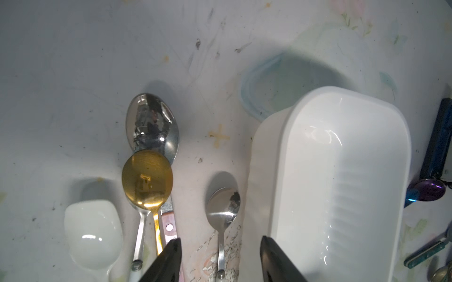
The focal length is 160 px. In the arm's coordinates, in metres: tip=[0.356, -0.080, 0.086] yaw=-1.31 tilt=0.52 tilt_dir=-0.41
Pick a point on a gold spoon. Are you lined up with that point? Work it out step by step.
Gold spoon: pixel (146, 170)
Going straight down, the gripper lands at: (198, 195)
Offset right in the image: about -0.047 m
Offset up in the image: about 0.030 m
Image right, in the arm's axes = (cos(yaw), sin(yaw)) = (cos(-1.31), sin(-1.31)) = (0.258, -0.966)
Image up, in the arm's axes = (-sin(yaw), cos(yaw)) = (0.966, 0.258)
Move = offset right * image right + offset up * image up = -0.047 * (0.258, -0.966) + 0.030 * (0.966, 0.258) = (0.017, 0.053) m
New position = tip + move = (0.356, -0.080) + (0.017, 0.053) = (0.373, -0.027) m
Distance to move = sqrt(0.017^2 + 0.053^2) = 0.056 m
Lined up (within 0.02 m)? 0.056 >= 0.02, so no
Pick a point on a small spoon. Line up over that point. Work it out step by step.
Small spoon: pixel (223, 204)
Going straight down, the gripper lands at: (198, 195)
Offset right in the image: about 0.019 m
Offset up in the image: about -0.003 m
Image right, in the arm's axes = (cos(yaw), sin(yaw)) = (cos(-1.31), sin(-1.31)) = (0.258, -0.966)
Image up, in the arm's axes = (-sin(yaw), cos(yaw)) = (0.966, 0.258)
Move = offset right * image right + offset up * image up = 0.019 * (0.258, -0.966) + (-0.003) * (0.966, 0.258) = (0.002, -0.019) m
New position = tip + move = (0.356, -0.080) + (0.002, -0.019) = (0.358, -0.099) m
Distance to move = sqrt(0.002^2 + (-0.019)^2) = 0.019 m
Lined up already (within 0.02 m)? 0.019 < 0.02, so yes
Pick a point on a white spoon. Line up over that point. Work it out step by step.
White spoon: pixel (93, 230)
Going straight down, the gripper lands at: (198, 195)
Offset right in the image: about -0.087 m
Offset up in the image: about -0.012 m
Image right, in the arm's axes = (cos(yaw), sin(yaw)) = (cos(-1.31), sin(-1.31)) = (0.258, -0.966)
Image up, in the arm's axes = (-sin(yaw), cos(yaw)) = (0.966, 0.258)
Move = offset right * image right + offset up * image up = -0.087 * (0.258, -0.966) + (-0.012) * (0.966, 0.258) = (-0.034, 0.081) m
New position = tip + move = (0.356, -0.080) + (-0.034, 0.081) = (0.322, 0.001) m
Distance to move = sqrt((-0.034)^2 + 0.081^2) = 0.088 m
Lined up already (within 0.02 m)? 0.088 >= 0.02, so no
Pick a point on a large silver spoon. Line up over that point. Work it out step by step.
Large silver spoon: pixel (151, 125)
Going straight down, the gripper lands at: (198, 195)
Offset right in the image: about -0.041 m
Offset up in the image: about 0.065 m
Image right, in the arm's axes = (cos(yaw), sin(yaw)) = (cos(-1.31), sin(-1.31)) = (0.258, -0.966)
Image up, in the arm's axes = (-sin(yaw), cos(yaw)) = (0.966, 0.258)
Move = offset right * image right + offset up * image up = -0.041 * (0.258, -0.966) + 0.065 * (0.966, 0.258) = (0.052, 0.056) m
New position = tip + move = (0.356, -0.080) + (0.052, 0.056) = (0.408, -0.024) m
Distance to move = sqrt(0.052^2 + 0.056^2) = 0.076 m
Lined up already (within 0.02 m)? 0.076 >= 0.02, so no
